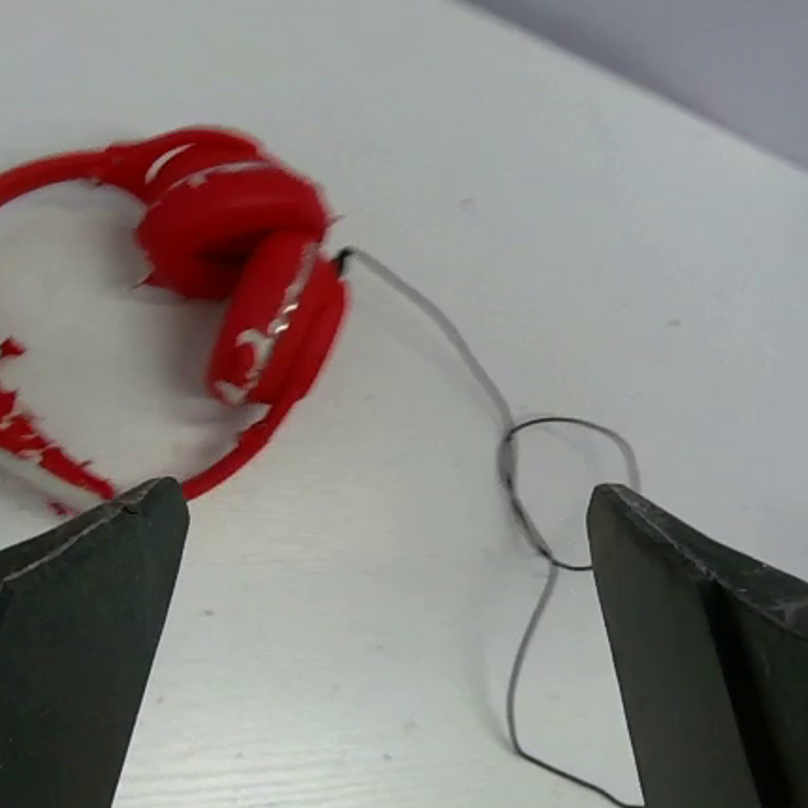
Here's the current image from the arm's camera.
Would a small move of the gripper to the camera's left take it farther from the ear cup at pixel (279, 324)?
no
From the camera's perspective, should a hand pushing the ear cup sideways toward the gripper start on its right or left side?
left
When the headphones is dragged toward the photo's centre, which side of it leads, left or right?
right
